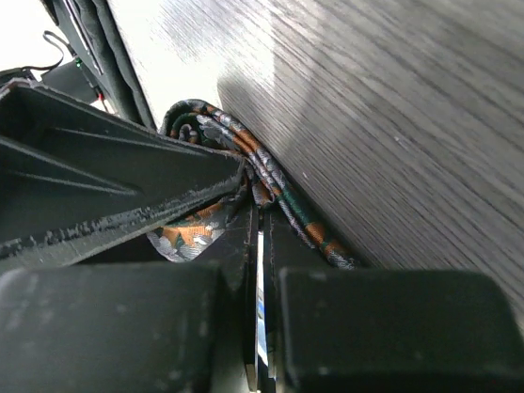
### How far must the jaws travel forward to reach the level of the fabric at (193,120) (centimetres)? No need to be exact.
3 centimetres

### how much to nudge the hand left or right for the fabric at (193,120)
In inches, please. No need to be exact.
1 inch left

